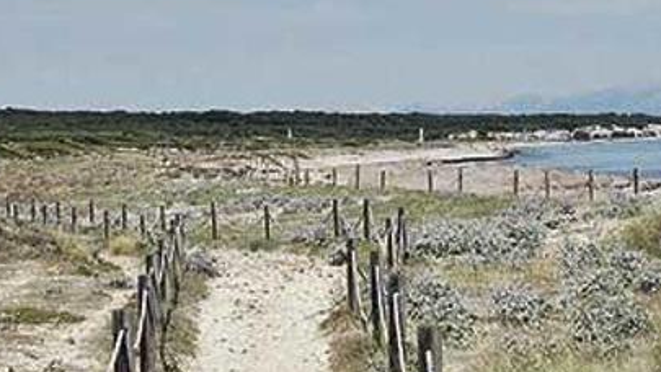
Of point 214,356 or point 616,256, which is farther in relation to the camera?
point 616,256

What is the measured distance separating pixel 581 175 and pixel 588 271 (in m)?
51.1

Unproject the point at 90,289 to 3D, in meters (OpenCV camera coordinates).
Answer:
(-4.19, 1.81, 24.27)

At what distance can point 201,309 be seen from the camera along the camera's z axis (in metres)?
21.9

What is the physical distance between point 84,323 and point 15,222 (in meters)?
17.5

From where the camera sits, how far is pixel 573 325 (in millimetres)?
15492

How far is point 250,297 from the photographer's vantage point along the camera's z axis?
2345 cm

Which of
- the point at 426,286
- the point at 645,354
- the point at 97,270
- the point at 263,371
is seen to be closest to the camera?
the point at 645,354

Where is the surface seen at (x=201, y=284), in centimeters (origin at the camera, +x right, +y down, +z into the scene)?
(-227, 174, 2451)

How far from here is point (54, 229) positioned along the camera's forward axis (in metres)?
38.0

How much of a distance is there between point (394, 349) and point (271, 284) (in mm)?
12543

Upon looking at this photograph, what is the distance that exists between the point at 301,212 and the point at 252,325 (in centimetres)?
2053

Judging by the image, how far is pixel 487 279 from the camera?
22.3m

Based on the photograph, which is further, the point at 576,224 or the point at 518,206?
the point at 518,206

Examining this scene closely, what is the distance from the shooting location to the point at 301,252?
101ft

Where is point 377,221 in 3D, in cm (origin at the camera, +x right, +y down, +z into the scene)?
(125, 93, 3670)

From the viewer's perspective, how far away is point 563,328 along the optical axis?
51.8 ft

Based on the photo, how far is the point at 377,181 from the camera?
7177 cm

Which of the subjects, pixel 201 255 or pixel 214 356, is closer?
pixel 214 356

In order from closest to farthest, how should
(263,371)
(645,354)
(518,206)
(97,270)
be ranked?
(645,354) → (263,371) → (97,270) → (518,206)

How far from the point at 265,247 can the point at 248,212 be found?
9.80 metres

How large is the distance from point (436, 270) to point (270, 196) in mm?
23757

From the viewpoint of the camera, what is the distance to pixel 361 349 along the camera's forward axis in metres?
16.1
